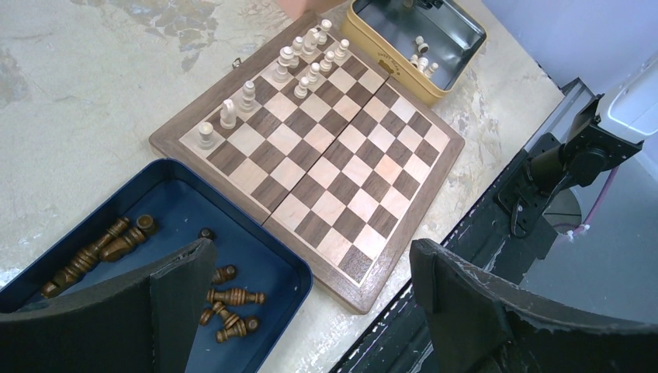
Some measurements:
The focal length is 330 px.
The pale pawn @ [303, 87] is positioned to the gripper's left.
For alignment with the blue tray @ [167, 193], the direction of travel is left.
Along where the gripper points, the separation between its tips and the blue tray is 14.3 cm.
